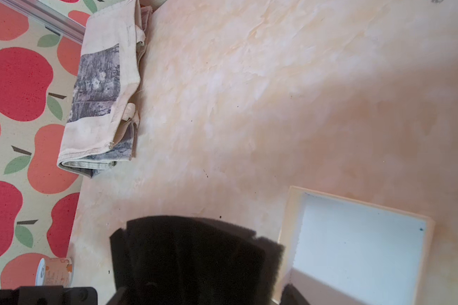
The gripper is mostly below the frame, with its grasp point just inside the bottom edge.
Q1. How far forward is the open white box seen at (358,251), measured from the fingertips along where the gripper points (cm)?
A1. 6.9cm in the pointing direction.

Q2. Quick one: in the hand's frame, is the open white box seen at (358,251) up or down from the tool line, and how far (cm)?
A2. Go 4.2cm down.

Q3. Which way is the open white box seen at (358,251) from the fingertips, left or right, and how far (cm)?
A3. Probably 11.3cm right.

